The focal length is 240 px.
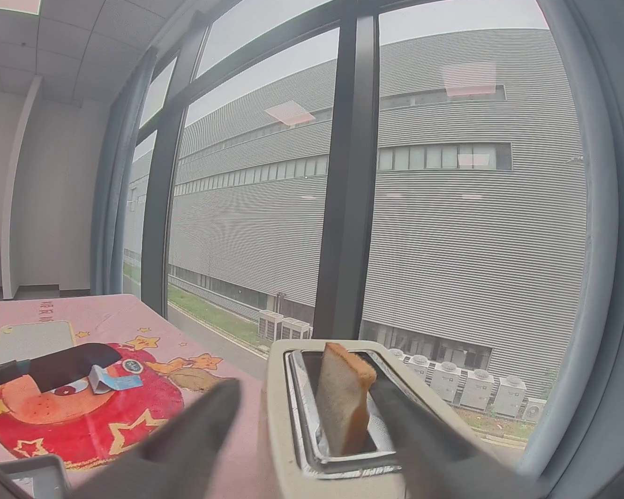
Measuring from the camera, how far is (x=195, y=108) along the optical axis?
1443 millimetres

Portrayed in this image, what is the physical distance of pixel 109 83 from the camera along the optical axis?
207.8 cm

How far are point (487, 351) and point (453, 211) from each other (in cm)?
36.0

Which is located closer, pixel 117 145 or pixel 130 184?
pixel 117 145

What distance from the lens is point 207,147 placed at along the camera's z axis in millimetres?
1283

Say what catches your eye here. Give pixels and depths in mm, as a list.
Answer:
- bread (346, 396): 133 mm

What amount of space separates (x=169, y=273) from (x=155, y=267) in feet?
0.369

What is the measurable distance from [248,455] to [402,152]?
746 mm

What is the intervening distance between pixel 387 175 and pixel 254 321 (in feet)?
2.467

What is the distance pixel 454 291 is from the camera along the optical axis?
1.812 ft

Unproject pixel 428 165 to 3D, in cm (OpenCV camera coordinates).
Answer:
(31.2, -22.7, 60.4)

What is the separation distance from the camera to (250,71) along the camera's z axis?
1.100 metres

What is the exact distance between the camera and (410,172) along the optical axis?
2.073 ft

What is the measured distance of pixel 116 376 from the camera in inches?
12.74

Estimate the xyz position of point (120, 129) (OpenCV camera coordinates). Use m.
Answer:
(-1.728, -1.107, 1.726)

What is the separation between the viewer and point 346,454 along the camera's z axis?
105 mm

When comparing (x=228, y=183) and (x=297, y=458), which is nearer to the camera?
(x=297, y=458)

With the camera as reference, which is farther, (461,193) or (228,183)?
(228,183)
